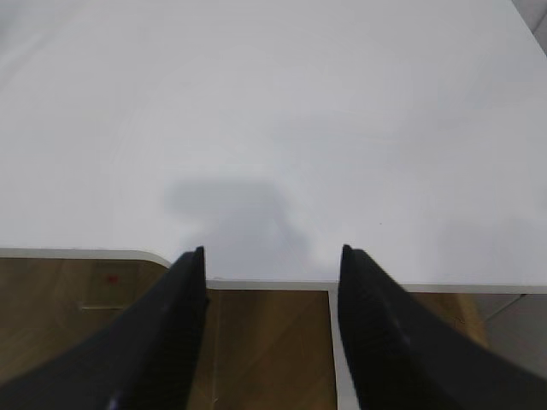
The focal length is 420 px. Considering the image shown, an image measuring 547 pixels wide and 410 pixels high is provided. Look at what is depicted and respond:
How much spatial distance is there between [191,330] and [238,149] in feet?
0.992

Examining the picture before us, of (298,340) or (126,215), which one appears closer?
(126,215)

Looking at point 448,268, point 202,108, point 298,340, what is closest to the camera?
point 448,268

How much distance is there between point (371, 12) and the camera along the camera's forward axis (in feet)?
1.771

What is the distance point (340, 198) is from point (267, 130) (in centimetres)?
10.2

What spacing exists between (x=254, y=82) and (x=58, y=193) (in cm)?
22.1

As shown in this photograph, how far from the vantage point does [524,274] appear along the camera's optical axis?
343mm

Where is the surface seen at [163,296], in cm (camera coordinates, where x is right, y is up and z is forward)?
(-2.4, -2.3, 9.0)

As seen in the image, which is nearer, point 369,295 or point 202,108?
point 369,295

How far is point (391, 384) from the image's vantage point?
7.8cm

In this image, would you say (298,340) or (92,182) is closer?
(92,182)

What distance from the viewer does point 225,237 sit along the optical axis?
1.121 feet

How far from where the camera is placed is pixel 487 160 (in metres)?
0.410

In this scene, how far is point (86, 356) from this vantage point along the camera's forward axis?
0.230 ft

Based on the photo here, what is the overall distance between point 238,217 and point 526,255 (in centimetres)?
24.2

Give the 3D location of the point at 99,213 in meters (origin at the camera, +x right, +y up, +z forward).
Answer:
(-0.144, -0.020, 0.346)

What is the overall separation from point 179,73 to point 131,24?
0.101 metres

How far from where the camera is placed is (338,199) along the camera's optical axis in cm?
37.1

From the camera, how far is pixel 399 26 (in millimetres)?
527

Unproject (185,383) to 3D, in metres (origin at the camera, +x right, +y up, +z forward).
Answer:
(-0.021, -0.045, 0.098)

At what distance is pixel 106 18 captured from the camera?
0.494 m

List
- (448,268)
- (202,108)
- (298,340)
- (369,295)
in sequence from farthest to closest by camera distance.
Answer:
(298,340) → (202,108) → (448,268) → (369,295)

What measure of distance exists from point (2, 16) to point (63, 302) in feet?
2.537
